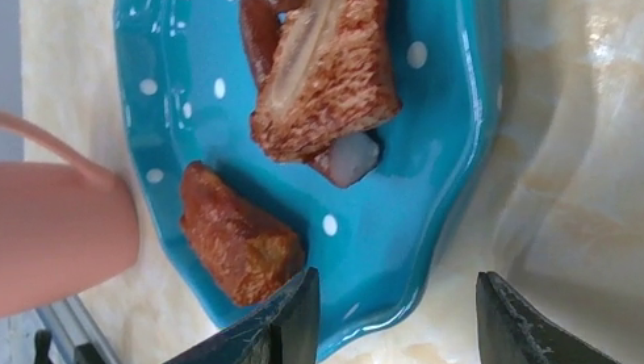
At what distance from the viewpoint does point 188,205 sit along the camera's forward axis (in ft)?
0.751

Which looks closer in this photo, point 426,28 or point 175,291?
point 426,28

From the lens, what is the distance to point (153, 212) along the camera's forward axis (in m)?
0.255

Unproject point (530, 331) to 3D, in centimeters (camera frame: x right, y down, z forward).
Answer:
(3.7, 2.6, 9.5)

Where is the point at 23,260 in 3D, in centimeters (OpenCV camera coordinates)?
(-14.2, 3.9, 29.8)

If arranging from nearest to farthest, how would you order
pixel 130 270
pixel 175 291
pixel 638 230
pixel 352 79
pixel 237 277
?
pixel 638 230, pixel 352 79, pixel 237 277, pixel 175 291, pixel 130 270

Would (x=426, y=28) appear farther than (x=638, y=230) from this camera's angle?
Yes

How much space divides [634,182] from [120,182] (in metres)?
0.289

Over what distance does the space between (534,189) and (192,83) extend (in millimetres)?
158

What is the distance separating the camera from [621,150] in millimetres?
117

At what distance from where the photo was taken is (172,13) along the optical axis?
252mm

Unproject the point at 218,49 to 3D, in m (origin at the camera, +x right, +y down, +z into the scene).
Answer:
(-0.038, -0.050, 0.228)

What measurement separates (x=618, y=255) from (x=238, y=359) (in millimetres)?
86

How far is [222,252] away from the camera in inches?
7.95

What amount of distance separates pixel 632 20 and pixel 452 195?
5.4 cm

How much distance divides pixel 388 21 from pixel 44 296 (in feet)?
0.831

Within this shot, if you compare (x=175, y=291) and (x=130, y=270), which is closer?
(x=175, y=291)

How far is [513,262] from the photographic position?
5.63 inches

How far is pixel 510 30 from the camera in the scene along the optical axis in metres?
0.137

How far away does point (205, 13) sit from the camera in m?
0.233

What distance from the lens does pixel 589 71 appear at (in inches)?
4.79

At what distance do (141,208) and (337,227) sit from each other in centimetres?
18.2

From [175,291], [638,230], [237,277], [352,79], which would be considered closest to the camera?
[638,230]
